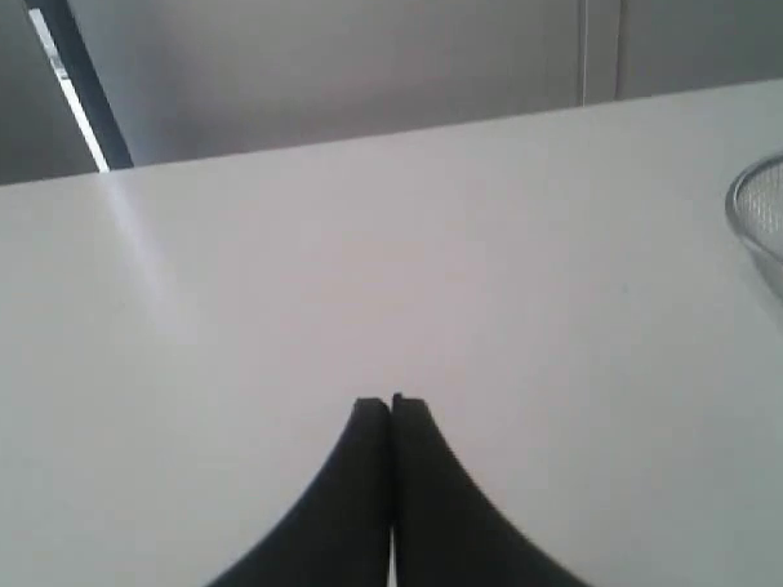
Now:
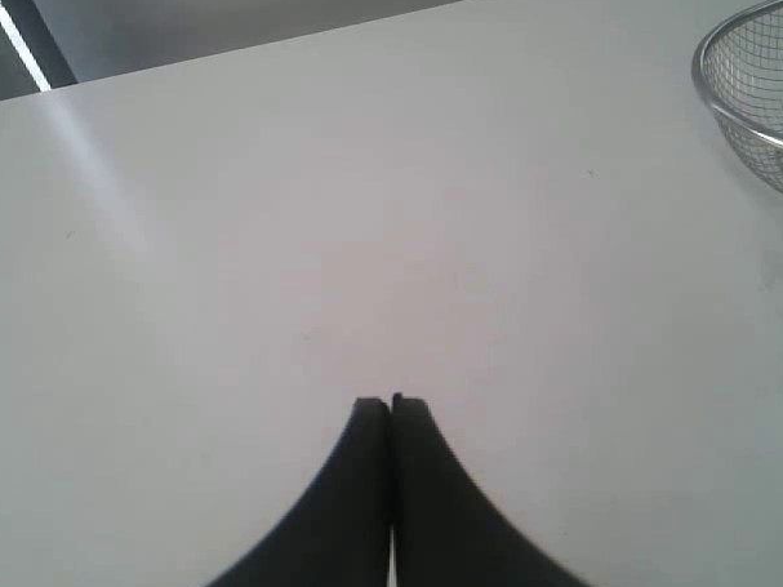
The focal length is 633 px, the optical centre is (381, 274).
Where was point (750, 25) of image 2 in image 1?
[781, 168]
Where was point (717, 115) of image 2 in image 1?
[749, 249]
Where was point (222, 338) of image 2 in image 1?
[255, 426]
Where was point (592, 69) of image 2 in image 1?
[626, 191]
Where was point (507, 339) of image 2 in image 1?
[538, 454]
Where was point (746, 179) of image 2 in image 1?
[777, 313]
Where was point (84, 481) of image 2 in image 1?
[109, 563]
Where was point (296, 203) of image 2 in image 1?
[335, 297]
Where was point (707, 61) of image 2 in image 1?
[740, 198]
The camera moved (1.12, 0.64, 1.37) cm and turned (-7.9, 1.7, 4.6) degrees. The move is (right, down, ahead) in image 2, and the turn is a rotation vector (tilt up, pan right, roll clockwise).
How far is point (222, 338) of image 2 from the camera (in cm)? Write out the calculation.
In image 1: (255, 426)
Lens distortion: small
Corrected for the turn = (255, 426) rotated by (7.9, -1.7, -4.6) degrees = (248, 347)
Parallax in x = 248 - 222 = 26 px
Pixels from centre = 248 - 381 = -133 px
Depth = (focal length * move right - pixels from centre * move ahead) / parallax = (633 * 1.12 - (-133) * 1.37) / 26 = (708.96 - (-182.21)) / 26 = 891.17 / 26 = 34.3 cm
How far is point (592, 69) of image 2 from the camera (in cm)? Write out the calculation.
In image 1: (626, 191)
Lens distortion: small
Corrected for the turn = (626, 191) rotated by (7.9, -1.7, -4.6) degrees = (601, 82)
Parallax in y = 82 - 69 = 13 px
Pixels from centre = 82 - 274 = -192 px
Depth = (focal length * move down - pixels from centre * move ahead) / parallax = (633 * 0.64 - (-192) * 1.37) / 13 = (405.12 - (-263.04)) / 13 = 668.16 / 13 = 51.4 cm
